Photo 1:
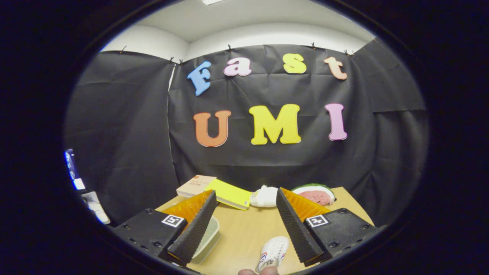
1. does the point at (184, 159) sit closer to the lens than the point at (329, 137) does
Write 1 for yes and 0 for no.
0
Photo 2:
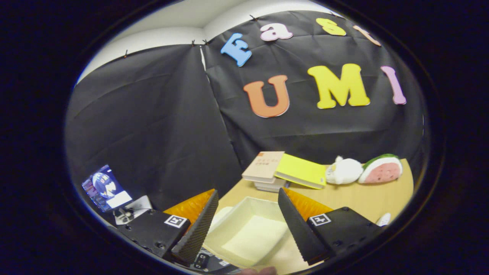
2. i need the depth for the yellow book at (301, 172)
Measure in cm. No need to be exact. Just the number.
54
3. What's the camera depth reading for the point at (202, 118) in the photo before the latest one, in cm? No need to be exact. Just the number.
89
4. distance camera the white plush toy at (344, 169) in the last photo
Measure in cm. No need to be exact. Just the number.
41
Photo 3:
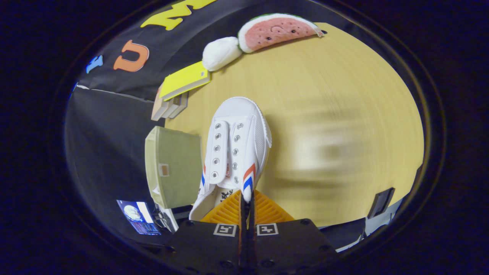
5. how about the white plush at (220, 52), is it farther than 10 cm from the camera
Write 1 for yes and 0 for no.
1
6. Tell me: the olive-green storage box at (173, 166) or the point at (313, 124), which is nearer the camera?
point at (313, 124)
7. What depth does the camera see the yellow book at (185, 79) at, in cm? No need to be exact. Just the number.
43
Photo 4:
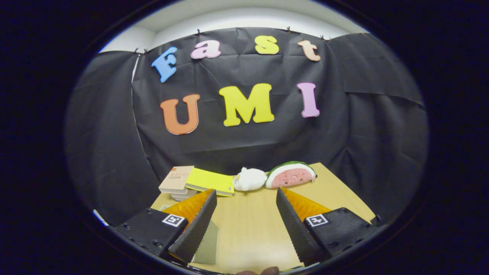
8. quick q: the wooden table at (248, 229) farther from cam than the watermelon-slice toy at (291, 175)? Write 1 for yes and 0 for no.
0
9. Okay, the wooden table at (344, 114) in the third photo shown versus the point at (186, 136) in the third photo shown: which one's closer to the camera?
wooden table at (344, 114) in the third photo shown
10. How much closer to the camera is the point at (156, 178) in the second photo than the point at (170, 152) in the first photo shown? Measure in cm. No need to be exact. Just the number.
32
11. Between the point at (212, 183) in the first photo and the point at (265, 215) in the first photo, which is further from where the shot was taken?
point at (212, 183) in the first photo
